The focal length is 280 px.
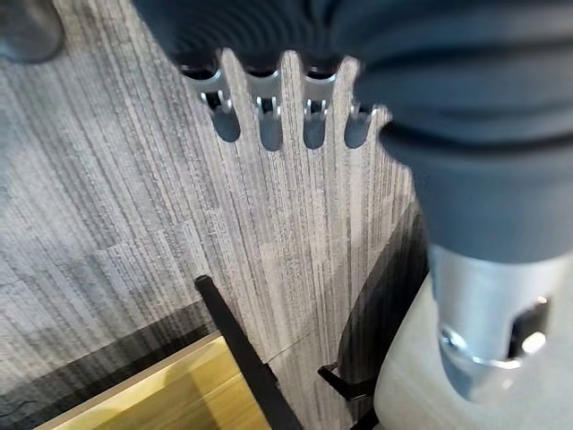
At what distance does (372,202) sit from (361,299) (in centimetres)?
29.4

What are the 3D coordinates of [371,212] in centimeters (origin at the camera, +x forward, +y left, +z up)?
(69.7, -19.8, 4.5)

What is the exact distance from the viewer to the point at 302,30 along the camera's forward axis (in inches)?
2.57

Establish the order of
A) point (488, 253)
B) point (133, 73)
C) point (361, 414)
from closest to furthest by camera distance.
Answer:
point (488, 253) < point (133, 73) < point (361, 414)

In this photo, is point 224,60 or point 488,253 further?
point 224,60

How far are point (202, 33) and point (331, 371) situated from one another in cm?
91.5

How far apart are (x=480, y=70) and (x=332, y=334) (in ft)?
2.624

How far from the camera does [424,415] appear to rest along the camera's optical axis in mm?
557

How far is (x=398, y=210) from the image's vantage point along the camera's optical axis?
767 mm

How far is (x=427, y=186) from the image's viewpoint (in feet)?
0.212

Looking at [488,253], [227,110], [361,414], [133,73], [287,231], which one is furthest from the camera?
[361,414]

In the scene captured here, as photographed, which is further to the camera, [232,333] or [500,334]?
[232,333]

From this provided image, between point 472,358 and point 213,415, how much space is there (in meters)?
0.444

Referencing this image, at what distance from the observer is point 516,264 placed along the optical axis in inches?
2.48

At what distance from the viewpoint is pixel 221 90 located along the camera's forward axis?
0.384 feet

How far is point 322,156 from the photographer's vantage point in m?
0.547

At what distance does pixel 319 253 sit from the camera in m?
0.637

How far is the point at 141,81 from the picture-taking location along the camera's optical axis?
0.338m

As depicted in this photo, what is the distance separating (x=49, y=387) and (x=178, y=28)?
1.700 feet

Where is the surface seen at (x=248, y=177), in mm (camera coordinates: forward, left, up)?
(468, 73, 89)

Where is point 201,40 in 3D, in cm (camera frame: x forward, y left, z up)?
(7.5, 2.4, 5.1)

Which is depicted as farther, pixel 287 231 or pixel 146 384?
pixel 287 231

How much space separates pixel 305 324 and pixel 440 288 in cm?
65.1
